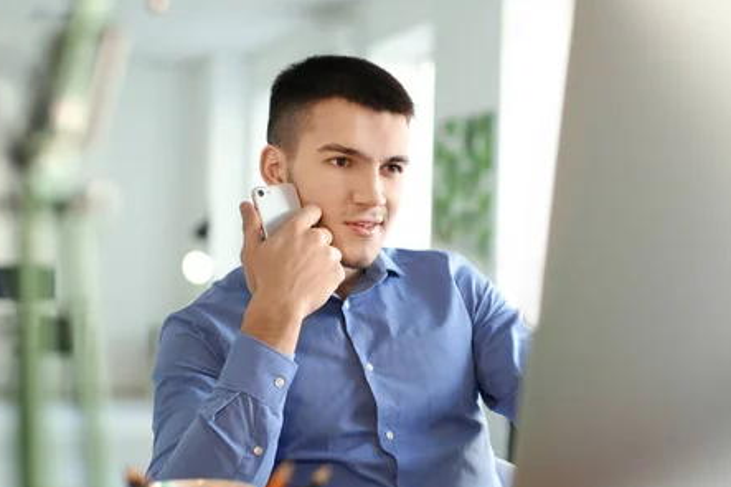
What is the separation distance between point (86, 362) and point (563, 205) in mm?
329

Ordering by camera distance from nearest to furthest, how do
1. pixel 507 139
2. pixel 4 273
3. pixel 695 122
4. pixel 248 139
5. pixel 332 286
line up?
1. pixel 4 273
2. pixel 695 122
3. pixel 332 286
4. pixel 507 139
5. pixel 248 139

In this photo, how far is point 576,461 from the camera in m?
0.74

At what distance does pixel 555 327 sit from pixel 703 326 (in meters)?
0.11

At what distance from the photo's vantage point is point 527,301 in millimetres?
5089

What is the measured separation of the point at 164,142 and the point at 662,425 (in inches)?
385

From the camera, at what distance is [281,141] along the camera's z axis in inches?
70.2

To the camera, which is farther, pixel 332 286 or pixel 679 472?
pixel 332 286

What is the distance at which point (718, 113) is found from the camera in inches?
28.8

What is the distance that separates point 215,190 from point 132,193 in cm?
92

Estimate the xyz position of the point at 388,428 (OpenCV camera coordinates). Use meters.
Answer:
(0.03, 0.24, 1.55)

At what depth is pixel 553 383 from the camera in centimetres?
72

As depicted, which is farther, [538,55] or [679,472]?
[538,55]

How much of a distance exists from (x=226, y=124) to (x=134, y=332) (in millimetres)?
1980

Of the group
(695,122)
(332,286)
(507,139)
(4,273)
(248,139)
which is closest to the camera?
(4,273)

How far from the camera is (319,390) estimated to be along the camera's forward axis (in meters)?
1.56

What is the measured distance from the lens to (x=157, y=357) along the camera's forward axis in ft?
5.33

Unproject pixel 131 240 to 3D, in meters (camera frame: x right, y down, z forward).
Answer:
(-1.98, -0.03, 10.19)

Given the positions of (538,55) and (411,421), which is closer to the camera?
(411,421)

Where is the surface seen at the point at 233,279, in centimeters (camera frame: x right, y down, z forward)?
(-18, 5, 168)

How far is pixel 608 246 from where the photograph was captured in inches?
28.1

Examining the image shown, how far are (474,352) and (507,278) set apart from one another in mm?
3460

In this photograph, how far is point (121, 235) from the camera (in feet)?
32.8
